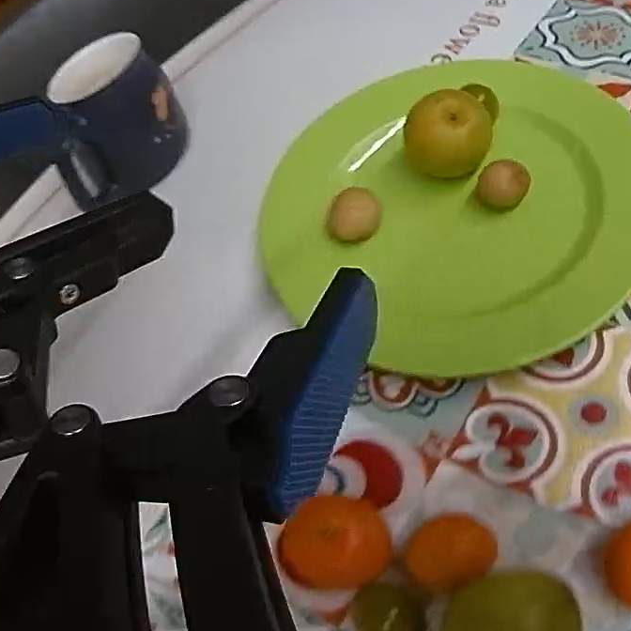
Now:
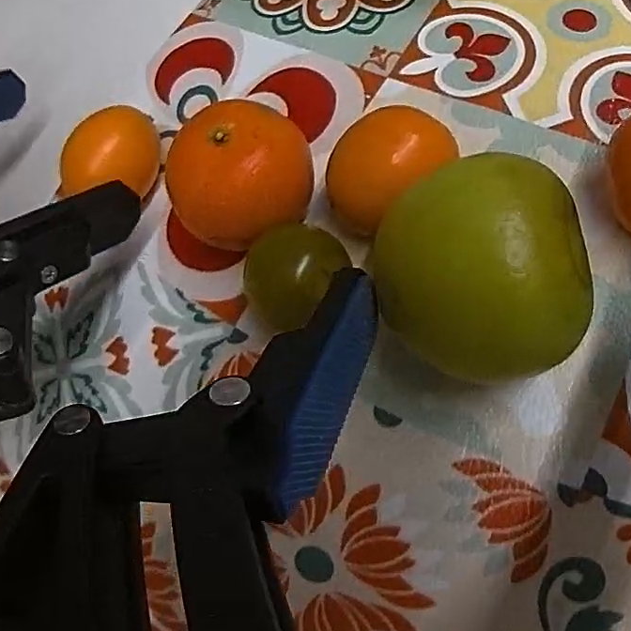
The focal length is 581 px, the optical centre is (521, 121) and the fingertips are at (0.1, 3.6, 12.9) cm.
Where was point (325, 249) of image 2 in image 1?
[406, 601]
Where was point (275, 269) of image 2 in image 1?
[372, 613]
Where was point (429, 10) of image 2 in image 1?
[474, 398]
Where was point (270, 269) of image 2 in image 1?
[369, 612]
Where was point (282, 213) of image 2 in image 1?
[373, 572]
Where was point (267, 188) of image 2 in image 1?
[362, 560]
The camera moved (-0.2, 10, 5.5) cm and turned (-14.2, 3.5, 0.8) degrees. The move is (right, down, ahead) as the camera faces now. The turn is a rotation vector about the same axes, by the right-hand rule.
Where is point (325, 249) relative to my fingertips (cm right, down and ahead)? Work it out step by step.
In image 1: (406, 601)
Lens distortion: too large to triangulate
Depth by eye ≈ 12.8 cm
Right of the camera ≈ -4.6 cm
Down from the camera ≈ 3.0 cm
From the fingertips = (right, down, depth) - fingertips = (-4.6, 3.0, 12.8) - (0.1, 3.6, 12.9) = (-4.7, -0.6, -0.1) cm
If I closed now, would that point be between the fingertips? maybe
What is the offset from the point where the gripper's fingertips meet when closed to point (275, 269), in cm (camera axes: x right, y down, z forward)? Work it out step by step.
In image 1: (372, 613)
Lens distortion: too large to triangulate
Depth by eye ≈ 12.4 cm
Right of the camera ≈ -5.7 cm
Down from the camera ≈ 3.4 cm
From the fingertips = (right, down, depth) - fingertips = (-5.7, 3.4, 12.4) - (0.1, 3.6, 12.9) = (-5.8, -0.2, -0.5) cm
If I closed now, would that point be between the fingertips? no
